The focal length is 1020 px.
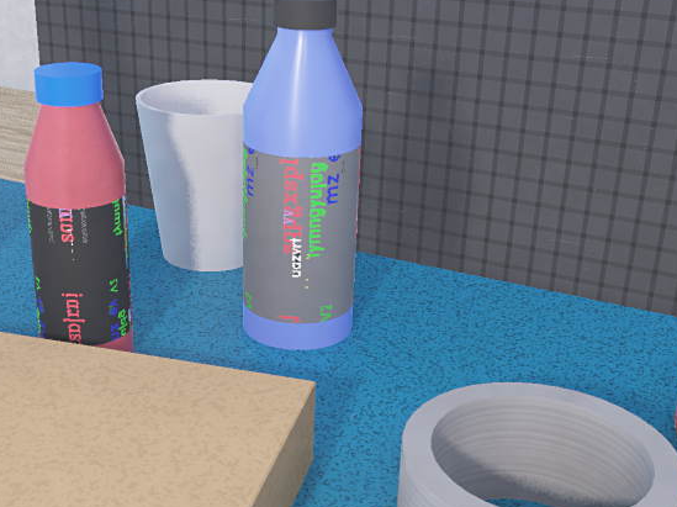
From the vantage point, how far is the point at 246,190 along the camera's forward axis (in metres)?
0.505

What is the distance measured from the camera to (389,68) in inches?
35.35

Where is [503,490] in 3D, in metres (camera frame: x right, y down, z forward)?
(0.066, 0.095, 0.410)

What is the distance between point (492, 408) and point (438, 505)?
0.071 meters

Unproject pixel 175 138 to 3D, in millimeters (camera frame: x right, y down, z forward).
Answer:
(-91, -64, 565)

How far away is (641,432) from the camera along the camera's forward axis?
1.223 ft

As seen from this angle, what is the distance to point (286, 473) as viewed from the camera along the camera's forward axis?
38.2 cm

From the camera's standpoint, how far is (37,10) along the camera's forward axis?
103.1 cm

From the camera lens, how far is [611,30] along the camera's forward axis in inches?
31.99

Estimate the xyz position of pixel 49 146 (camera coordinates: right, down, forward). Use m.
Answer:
(-0.129, -0.048, 0.449)

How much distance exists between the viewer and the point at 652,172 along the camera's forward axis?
32.94 inches

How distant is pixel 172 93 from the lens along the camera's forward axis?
0.623 meters

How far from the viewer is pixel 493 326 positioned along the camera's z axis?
1.818ft
